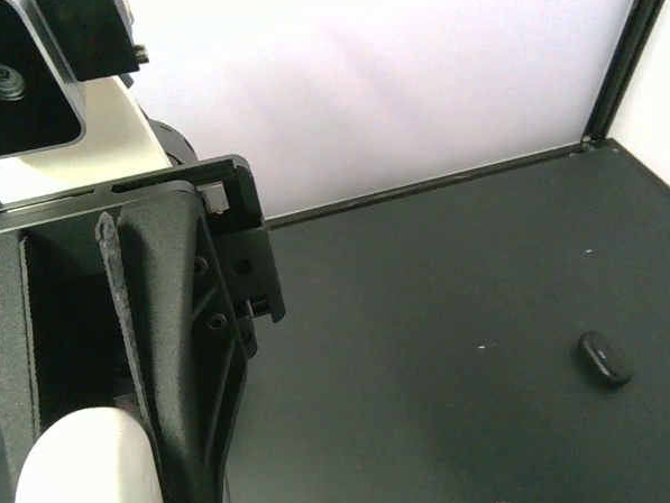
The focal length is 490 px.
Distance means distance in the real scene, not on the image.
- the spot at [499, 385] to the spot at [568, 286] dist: 17.7 centimeters.
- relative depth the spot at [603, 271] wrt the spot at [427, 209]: -10.2 centimeters.
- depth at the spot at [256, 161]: 71.6 centimeters.
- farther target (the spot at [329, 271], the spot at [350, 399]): The spot at [329, 271].
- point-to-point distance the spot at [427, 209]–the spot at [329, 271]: 18.6 centimeters.
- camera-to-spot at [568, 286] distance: 61.2 centimeters.
